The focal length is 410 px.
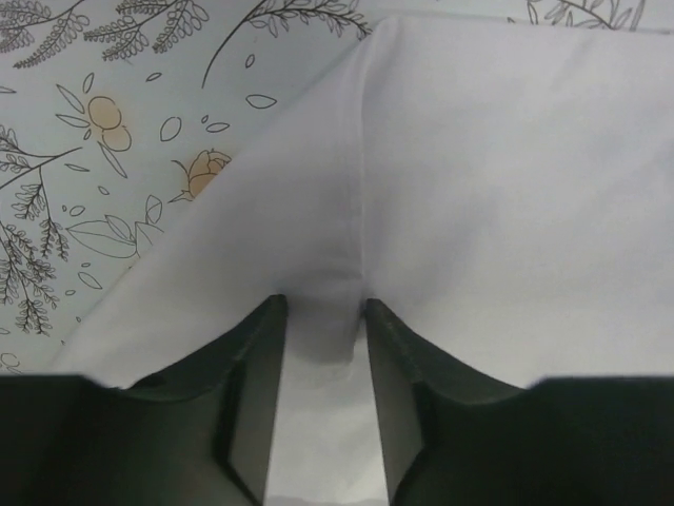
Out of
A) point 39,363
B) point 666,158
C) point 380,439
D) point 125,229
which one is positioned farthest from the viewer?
point 39,363

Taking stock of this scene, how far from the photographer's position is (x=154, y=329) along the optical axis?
162 millimetres

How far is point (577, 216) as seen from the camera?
13.0 cm

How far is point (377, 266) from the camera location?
14.2 cm

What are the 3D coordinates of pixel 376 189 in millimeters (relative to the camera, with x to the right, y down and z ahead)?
(15, -21, 130)

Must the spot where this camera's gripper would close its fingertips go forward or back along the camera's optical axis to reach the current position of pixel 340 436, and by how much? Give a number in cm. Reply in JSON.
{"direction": "forward", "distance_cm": 3.0}

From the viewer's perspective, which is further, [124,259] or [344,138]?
[124,259]

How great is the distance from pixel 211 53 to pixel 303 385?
0.124 m

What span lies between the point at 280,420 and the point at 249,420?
11.1 cm

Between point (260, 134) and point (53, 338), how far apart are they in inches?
5.03

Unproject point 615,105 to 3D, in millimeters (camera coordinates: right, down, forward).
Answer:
(81, -42, 115)

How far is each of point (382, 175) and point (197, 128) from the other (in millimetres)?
59

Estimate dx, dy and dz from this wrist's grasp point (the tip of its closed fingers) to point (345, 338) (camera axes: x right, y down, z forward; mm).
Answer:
(8, 13, 6)

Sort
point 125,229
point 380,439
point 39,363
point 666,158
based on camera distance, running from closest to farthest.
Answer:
point 380,439
point 666,158
point 125,229
point 39,363

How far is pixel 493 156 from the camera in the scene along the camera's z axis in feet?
0.407

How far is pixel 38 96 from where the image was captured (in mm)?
128

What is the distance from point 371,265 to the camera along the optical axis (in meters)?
0.142

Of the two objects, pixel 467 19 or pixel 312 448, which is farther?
pixel 312 448

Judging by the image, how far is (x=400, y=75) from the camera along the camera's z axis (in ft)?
0.381

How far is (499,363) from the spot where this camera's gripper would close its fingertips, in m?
0.071

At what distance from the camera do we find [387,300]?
0.148 metres

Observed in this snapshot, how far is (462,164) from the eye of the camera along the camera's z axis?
12.6 centimetres

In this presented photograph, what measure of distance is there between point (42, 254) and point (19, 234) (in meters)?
0.010

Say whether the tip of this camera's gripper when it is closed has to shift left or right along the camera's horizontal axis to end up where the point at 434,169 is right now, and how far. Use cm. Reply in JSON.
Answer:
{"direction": "right", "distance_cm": 3.4}

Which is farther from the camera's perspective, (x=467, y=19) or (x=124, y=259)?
(x=124, y=259)

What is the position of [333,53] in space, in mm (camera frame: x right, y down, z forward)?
(1, -57, 115)

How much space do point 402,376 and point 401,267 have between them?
0.066m
